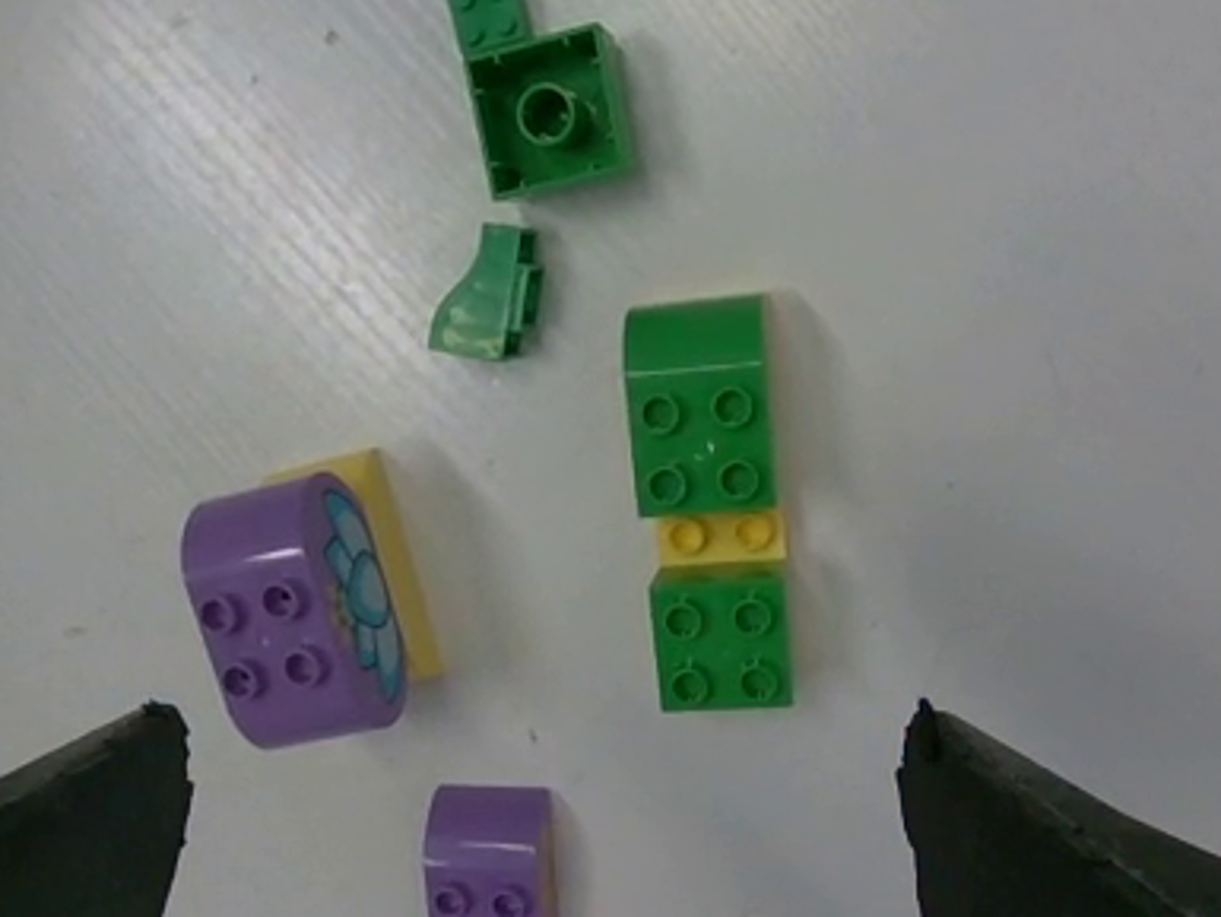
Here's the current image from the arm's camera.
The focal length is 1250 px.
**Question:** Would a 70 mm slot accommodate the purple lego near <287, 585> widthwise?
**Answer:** Yes

